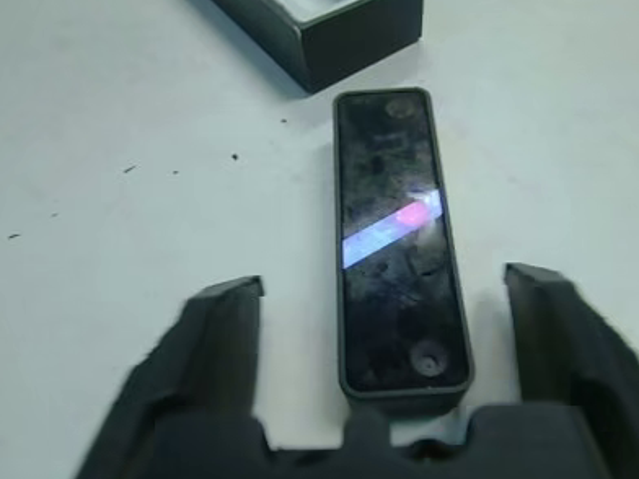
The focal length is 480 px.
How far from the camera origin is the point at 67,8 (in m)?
0.214

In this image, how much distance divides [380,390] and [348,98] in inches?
3.23

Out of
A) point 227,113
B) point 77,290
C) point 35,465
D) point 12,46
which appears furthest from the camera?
point 12,46

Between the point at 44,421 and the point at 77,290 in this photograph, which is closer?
the point at 44,421

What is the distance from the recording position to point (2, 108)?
0.182 metres

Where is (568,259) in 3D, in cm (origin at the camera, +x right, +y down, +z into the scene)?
(6.6, 0.5, 12.2)

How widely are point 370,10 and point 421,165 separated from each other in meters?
0.066

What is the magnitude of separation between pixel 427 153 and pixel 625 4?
0.402ft

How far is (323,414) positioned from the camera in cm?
10.5

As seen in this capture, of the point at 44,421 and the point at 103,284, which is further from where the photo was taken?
the point at 103,284

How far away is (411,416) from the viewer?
0.100m

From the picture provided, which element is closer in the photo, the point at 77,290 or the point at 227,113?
the point at 77,290

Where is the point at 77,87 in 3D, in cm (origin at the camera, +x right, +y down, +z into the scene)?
(-8.2, -5.1, 18.4)

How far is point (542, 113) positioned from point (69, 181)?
14.7 cm

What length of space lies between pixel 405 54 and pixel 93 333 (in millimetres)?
133

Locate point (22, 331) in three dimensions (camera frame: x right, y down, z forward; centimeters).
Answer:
(-7.4, 2.4, 12.9)

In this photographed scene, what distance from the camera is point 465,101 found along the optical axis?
0.525ft

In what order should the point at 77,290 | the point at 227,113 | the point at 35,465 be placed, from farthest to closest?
the point at 227,113 > the point at 77,290 > the point at 35,465

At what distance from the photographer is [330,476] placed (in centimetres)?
5.2

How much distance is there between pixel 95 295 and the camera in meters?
0.132

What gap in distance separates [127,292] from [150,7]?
5.08 inches

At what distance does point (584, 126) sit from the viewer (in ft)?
0.485

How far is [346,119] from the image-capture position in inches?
5.25
